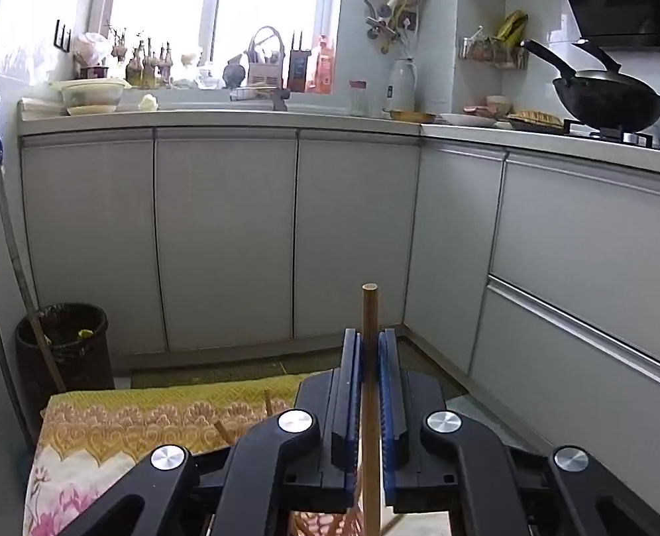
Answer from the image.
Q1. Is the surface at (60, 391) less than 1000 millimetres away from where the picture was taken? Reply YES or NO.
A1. YES

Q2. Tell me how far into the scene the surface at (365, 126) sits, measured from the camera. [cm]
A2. approx. 114.9 centimetres

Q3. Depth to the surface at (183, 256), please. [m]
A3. approx. 1.099 metres

